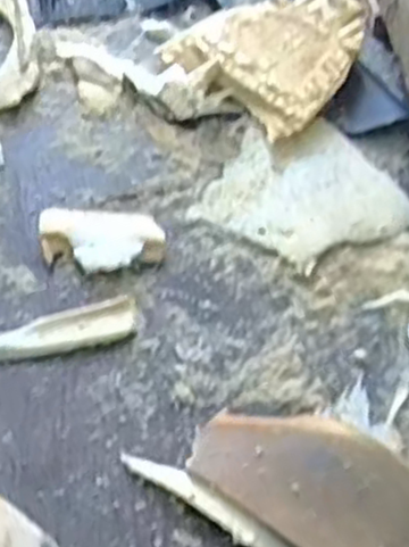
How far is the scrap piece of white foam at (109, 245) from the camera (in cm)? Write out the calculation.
Edges: (39, 239), (165, 245)
Physical span: about 11.9 cm
Apparent span = sqrt((165 - 39)^2 + (245 - 239)^2) = 126 px
Focal length: about 860 px
Depth = focal length * physical span / apparent span = 860 * 11.9 / 126 = 81.2 cm
